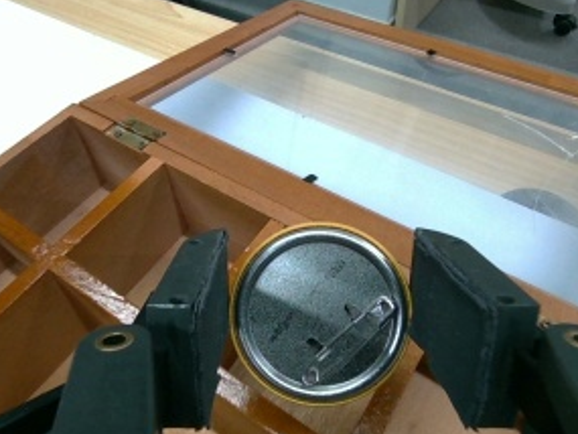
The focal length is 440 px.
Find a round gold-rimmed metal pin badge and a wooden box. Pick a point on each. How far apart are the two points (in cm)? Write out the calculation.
Round gold-rimmed metal pin badge: at (321, 297), depth ≈ 9.5 cm
Wooden box: at (29, 260), depth ≈ 17.3 cm
Offset across the image ≈ 10.8 cm
Depth offset = 17.3 − 9.5 = 7.8 cm
Straight-line distance = √(offset across the image² + depth offset²) = √(10.8² + 7.8²) = 13.3 cm
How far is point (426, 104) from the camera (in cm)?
27.2
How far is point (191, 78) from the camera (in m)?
0.25
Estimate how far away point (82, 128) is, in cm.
21.7
